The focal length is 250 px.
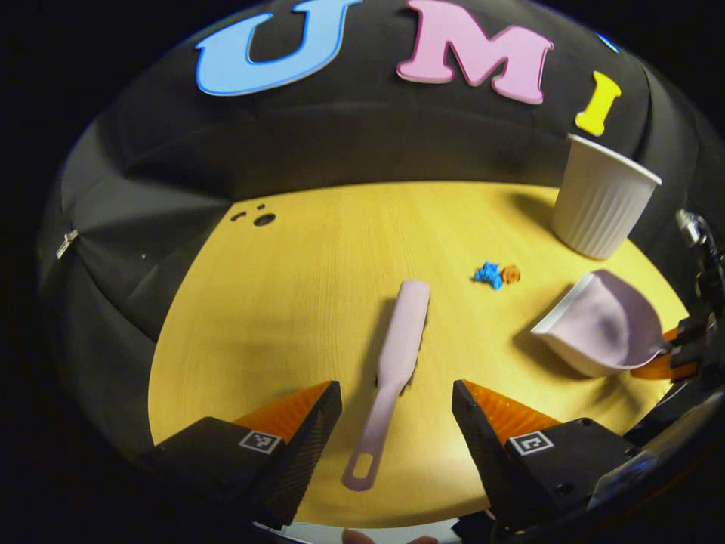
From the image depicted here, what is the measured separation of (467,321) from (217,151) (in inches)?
22.63

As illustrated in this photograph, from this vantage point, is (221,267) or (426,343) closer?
(426,343)

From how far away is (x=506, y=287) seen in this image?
333 mm

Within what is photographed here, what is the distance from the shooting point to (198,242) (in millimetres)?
505

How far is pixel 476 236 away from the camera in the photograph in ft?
1.396

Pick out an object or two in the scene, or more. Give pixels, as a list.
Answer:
- broom [394,362]

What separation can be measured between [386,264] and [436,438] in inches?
11.72

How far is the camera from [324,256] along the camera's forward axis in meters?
0.421

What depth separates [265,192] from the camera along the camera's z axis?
1.645 ft

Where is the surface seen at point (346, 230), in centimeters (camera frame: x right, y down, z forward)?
(-3.3, -9.4, 47.0)

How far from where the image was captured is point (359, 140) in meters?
0.415

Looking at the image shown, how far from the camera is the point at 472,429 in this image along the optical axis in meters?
0.084

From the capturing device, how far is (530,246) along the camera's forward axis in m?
0.394

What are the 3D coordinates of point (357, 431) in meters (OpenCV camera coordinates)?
(-0.012, 0.198, 0.212)

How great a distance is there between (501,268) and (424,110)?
1.220 feet

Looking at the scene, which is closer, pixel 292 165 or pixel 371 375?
pixel 371 375

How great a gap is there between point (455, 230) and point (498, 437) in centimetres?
43.7

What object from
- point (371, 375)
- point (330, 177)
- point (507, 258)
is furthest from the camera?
point (330, 177)
